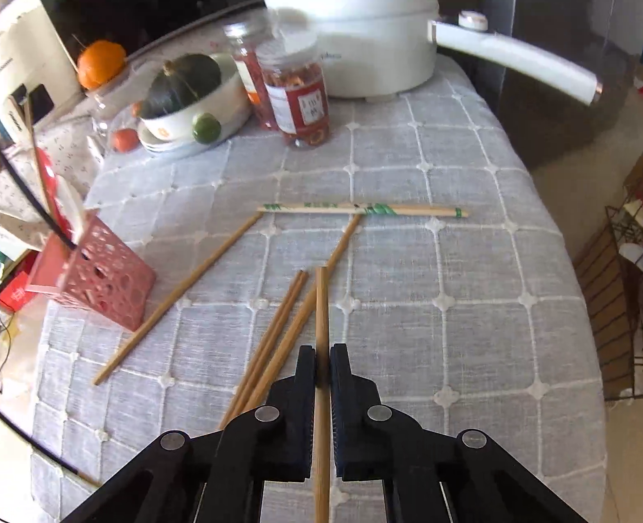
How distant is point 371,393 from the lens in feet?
0.28

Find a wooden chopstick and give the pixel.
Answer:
[321, 303]

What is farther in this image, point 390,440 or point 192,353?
point 192,353

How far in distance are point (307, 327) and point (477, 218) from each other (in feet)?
0.57

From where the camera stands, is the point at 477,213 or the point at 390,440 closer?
the point at 390,440

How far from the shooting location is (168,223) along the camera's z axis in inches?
11.70

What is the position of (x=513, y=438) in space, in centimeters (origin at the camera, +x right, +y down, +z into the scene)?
(13.2, 12.1, 14.8)

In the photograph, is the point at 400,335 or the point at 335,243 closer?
the point at 400,335

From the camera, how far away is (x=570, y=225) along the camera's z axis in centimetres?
55.4

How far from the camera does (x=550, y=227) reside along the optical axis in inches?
8.85

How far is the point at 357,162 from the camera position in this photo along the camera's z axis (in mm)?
294

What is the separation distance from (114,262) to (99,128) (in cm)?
30.5

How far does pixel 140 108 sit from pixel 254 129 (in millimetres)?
165

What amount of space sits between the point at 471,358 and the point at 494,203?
5.83 inches

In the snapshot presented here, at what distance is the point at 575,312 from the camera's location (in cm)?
18.1

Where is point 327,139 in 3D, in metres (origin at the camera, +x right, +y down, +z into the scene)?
(0.007, -0.137, 0.319)

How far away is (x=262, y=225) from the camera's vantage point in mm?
275

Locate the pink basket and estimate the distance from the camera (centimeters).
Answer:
(104, 278), 20.2 centimeters

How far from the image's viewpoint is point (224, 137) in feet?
1.11
